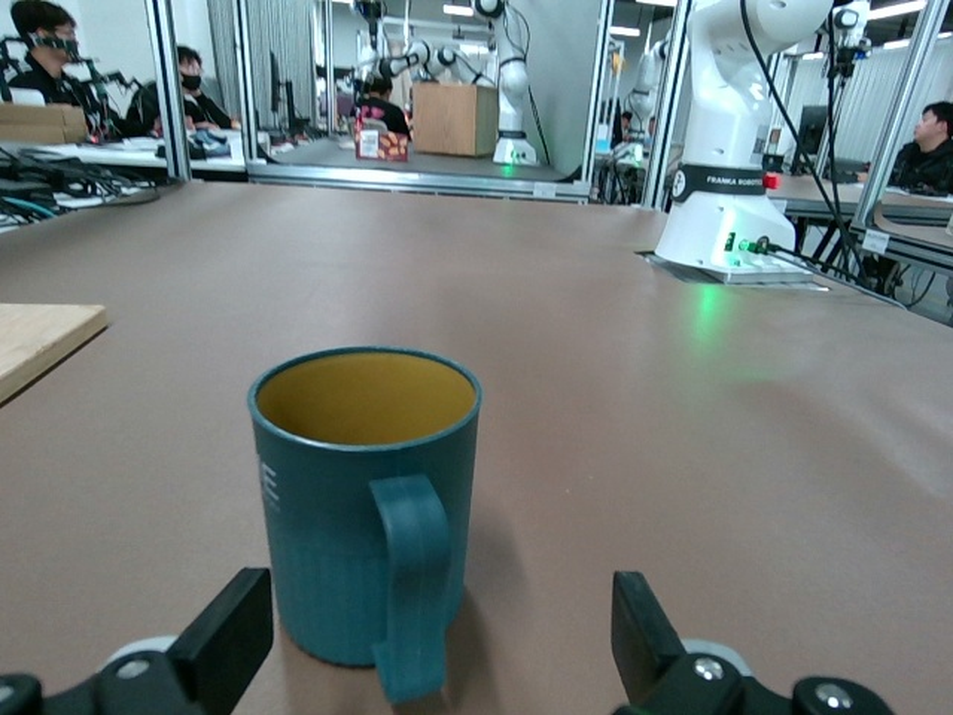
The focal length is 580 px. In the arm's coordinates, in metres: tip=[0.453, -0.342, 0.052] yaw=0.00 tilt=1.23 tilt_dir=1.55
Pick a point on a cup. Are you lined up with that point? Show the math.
Cup: pixel (365, 431)
Going straight down, the gripper lands at: (444, 582)
Offset right in the picture ≈ -0.038 m
Offset up in the picture ≈ 0.086 m
Picture right, in the arm's axes = (cos(yaw), sin(yaw)) = (cos(0.00), sin(0.00)) = (1.000, 0.000)
Picture up, in the arm's axes = (-sin(yaw), cos(yaw)) = (0.000, 1.000)
Move = offset right × picture right + offset up × picture up = -0.038 × (1.000, 0.000) + 0.086 × (0.000, 1.000) = (-0.038, 0.086) m
New position = tip + move = (0.453, -0.342) + (-0.038, 0.086) = (0.415, -0.256) m
Length of the move = √((-0.038)² + 0.086²) = 0.094 m
Lined up (within 0.02 m)? 0.094 ≥ 0.02, so no
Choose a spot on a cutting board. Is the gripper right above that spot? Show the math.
Cutting board: pixel (37, 334)
Going straight down, the gripper lands at: (444, 582)
Offset right in the picture ≈ -0.319 m
Offset up in the picture ≈ 0.275 m
Picture right, in the arm's axes = (cos(yaw), sin(yaw)) = (cos(0.00), sin(0.00)) = (1.000, 0.000)
Picture up, in the arm's axes = (-sin(yaw), cos(yaw)) = (0.000, 1.000)
Move = offset right × picture right + offset up × picture up = -0.319 × (1.000, 0.000) + 0.275 × (0.000, 1.000) = (-0.319, 0.275) m
New position = tip + move = (0.453, -0.342) + (-0.319, 0.275) = (0.134, -0.067) m
Length of the move = √((-0.319)² + 0.275²) = 0.421 m
Lined up (within 0.02 m)? 0.421 ≥ 0.02, so no
